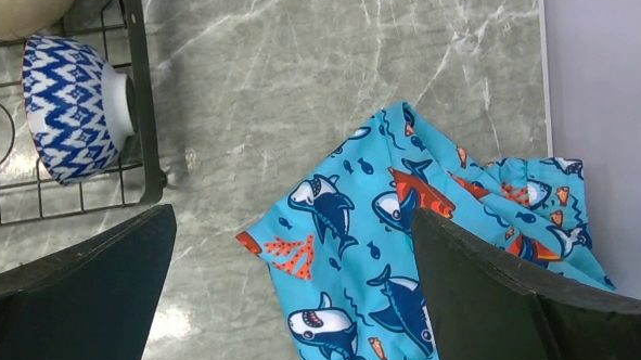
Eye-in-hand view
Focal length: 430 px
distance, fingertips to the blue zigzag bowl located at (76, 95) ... 8.4 in
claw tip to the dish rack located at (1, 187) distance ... 13.6 in
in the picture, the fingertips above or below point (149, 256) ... above
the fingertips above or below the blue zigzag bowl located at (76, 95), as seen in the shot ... below
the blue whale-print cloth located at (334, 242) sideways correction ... right by 1.2 in
